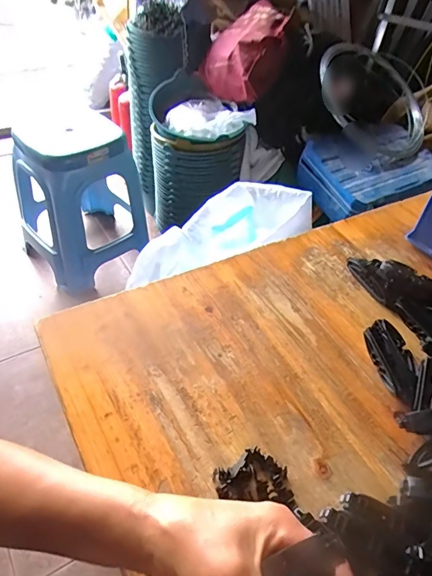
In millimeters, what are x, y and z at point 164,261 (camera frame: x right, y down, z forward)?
(-91, -46, 719)

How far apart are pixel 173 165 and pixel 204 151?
10.7 centimetres

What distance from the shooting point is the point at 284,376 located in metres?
0.404

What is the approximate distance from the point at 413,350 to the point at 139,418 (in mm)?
285

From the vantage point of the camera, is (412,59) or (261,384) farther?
(412,59)

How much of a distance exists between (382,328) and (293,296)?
4.01 inches

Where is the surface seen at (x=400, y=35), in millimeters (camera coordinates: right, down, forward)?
(882, -1203, 2016)

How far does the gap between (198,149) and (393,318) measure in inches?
38.23

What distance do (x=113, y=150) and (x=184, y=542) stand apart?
1296 millimetres

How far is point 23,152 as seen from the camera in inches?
52.54

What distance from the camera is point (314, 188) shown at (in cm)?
129.7

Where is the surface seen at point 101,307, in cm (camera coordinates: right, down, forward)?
(-12.7, 2.2, 45.0)

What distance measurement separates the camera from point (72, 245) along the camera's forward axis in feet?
4.650

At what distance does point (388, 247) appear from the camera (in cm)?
56.9

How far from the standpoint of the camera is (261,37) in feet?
4.083

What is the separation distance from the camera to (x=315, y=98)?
1386 mm

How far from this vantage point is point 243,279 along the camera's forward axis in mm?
498

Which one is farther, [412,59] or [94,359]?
[412,59]

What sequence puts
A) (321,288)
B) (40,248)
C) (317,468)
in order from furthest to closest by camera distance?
(40,248)
(321,288)
(317,468)

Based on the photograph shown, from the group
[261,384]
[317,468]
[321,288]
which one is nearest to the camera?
[317,468]

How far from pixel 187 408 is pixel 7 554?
85.9cm

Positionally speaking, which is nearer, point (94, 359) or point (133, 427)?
point (133, 427)

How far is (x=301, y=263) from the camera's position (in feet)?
1.733
